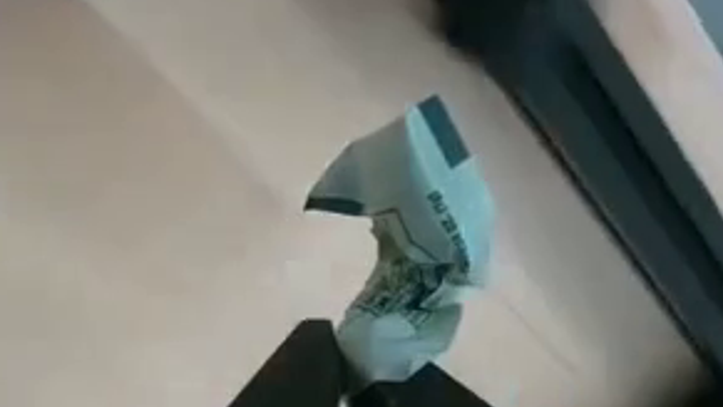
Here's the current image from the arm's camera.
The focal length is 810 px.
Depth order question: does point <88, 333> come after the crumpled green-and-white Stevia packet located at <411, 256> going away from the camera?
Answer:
Yep.
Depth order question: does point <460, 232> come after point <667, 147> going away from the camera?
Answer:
Nope.
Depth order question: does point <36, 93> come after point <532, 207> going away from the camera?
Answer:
Nope.
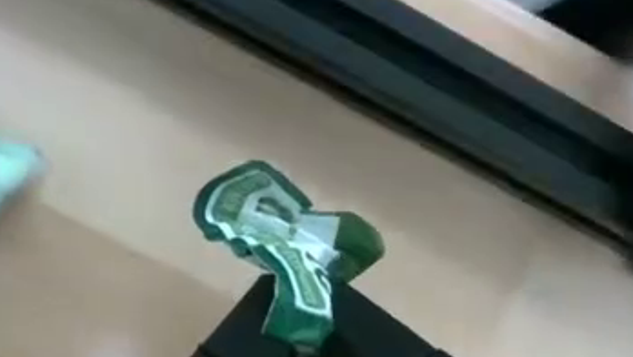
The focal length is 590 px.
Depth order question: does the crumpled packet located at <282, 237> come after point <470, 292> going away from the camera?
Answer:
Nope.
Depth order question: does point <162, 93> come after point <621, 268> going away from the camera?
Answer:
Nope.
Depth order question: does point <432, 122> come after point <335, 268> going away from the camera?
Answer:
Yep.
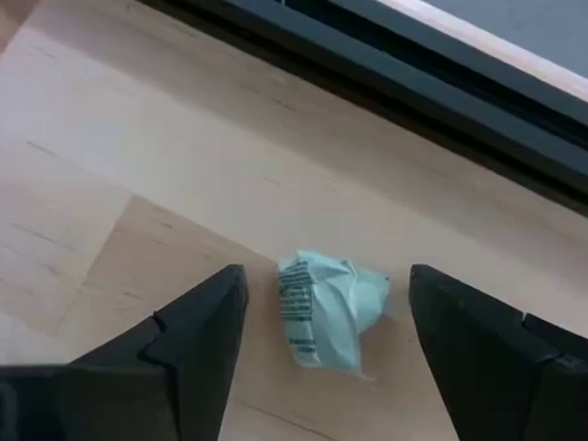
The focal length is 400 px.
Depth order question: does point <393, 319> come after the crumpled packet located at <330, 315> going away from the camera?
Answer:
Yep.
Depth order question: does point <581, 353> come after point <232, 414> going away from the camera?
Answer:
Nope.
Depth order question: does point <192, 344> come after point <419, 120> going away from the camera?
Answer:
Nope.
